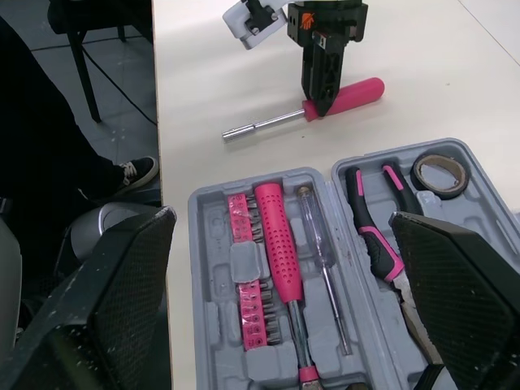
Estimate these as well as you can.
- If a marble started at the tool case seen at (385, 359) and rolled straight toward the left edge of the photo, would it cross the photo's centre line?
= yes
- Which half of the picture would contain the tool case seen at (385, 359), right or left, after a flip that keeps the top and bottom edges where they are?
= left
